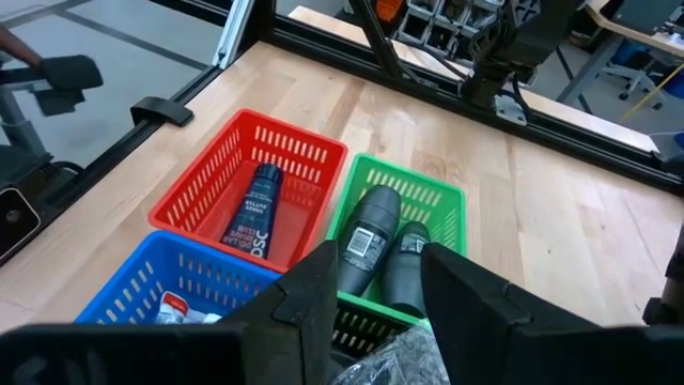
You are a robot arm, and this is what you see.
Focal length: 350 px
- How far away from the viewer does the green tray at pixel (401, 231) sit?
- approx. 333 mm
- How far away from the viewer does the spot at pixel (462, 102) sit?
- approx. 536 mm
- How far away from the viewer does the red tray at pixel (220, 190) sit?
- approx. 328 mm
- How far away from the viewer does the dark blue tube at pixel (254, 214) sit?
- approx. 301 mm
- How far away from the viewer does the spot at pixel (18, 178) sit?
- approx. 245 mm
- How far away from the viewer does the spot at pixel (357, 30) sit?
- approx. 625 mm
